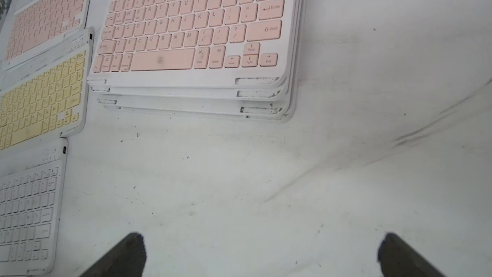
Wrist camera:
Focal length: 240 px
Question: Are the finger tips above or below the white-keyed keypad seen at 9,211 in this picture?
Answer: below

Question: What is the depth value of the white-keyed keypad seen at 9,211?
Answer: about 13.3 in

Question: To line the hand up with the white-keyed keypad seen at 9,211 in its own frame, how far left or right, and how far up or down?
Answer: left 13.9 in, down 7.1 in

